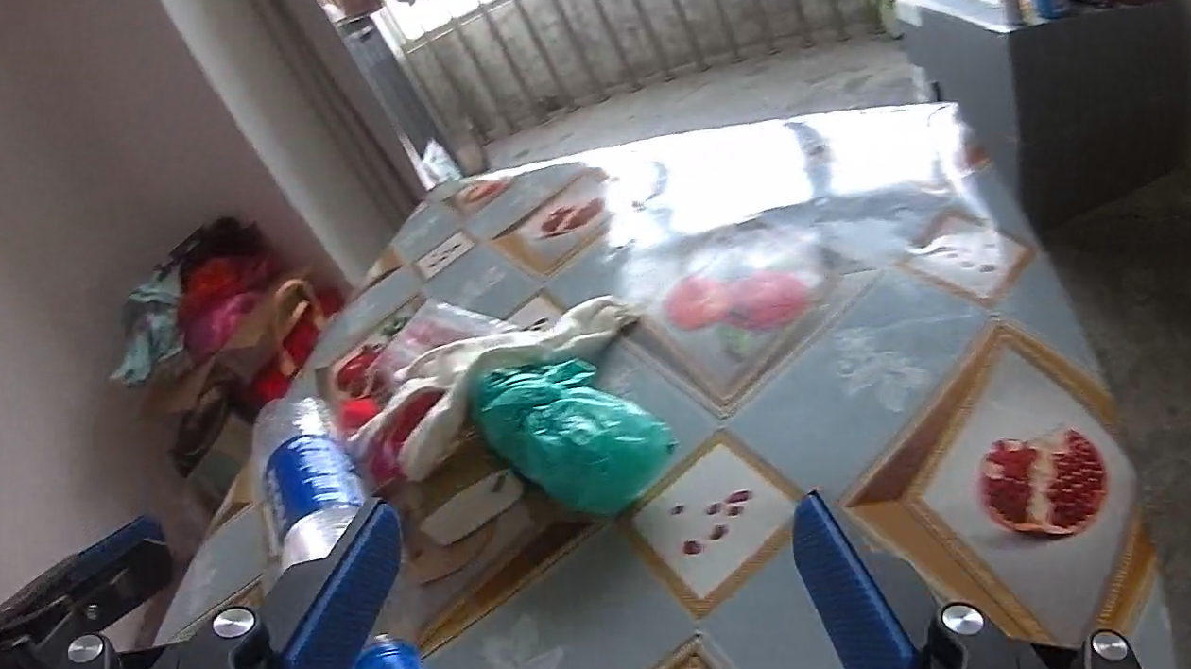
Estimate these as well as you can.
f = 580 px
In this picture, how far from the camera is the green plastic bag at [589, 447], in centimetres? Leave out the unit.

24.4

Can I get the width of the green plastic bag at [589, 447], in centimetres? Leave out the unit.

5.1

